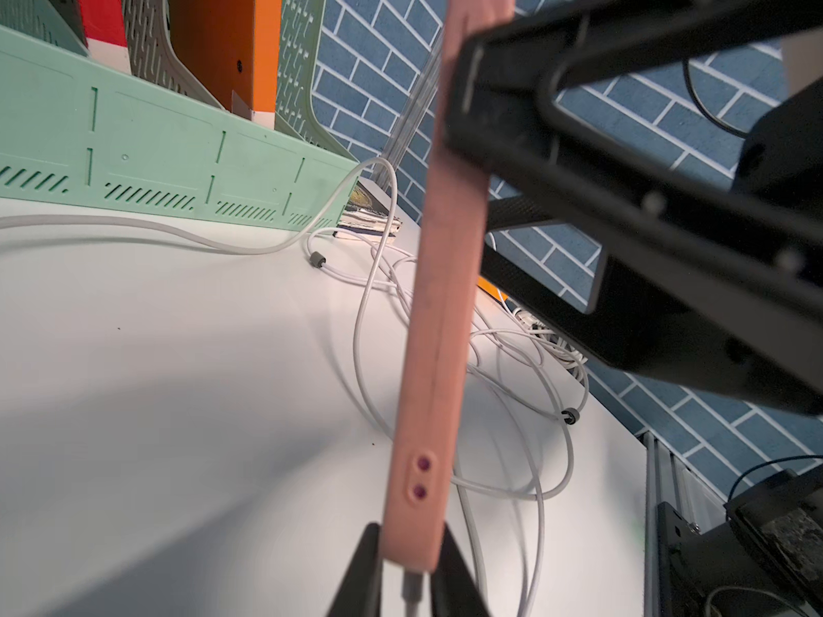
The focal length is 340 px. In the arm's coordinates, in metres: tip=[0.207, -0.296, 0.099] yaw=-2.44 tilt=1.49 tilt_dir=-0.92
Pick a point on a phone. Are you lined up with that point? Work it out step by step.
Phone: at (450, 299)
Spot straight below the gripper: below the image
Error right in the image ~ -0.025 m
Error up in the image ~ 0.006 m
Image right, in the arm's axes = (cos(yaw), sin(yaw)) = (cos(-2.44), sin(-2.44)) = (-0.764, -0.645)
Image up, in the arm's axes = (-sin(yaw), cos(yaw)) = (0.645, -0.764)
Move = error right * image right + error up * image up = -0.025 * (-0.764, -0.645) + 0.006 * (0.645, -0.764) = (0.023, 0.012) m
New position = tip + move = (0.207, -0.296) + (0.023, 0.012) = (0.230, -0.284) m
Distance to move = sqrt(0.023**2 + 0.012**2) = 0.026 m
Lined up (within 0.02 m)? 0.026 >= 0.02, so no
